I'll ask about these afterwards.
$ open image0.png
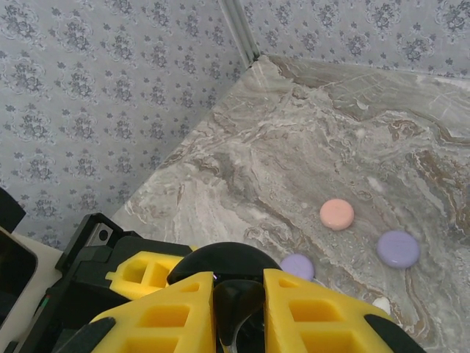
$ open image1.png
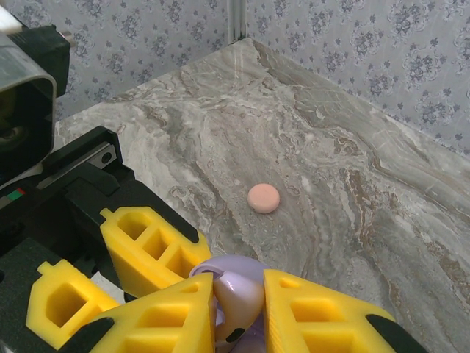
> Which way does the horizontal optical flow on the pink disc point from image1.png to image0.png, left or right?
Right.
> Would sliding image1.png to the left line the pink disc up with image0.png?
No.
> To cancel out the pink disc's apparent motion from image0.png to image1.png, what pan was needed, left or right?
Left.
